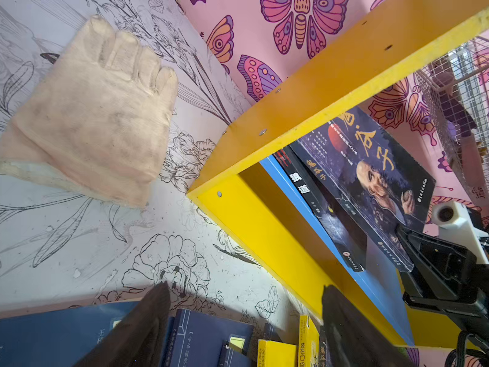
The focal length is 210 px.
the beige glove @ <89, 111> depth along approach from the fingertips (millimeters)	182
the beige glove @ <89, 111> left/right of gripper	left
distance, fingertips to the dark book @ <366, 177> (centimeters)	21.9
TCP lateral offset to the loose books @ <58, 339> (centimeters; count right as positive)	-14.1
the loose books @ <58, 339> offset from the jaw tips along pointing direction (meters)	0.029
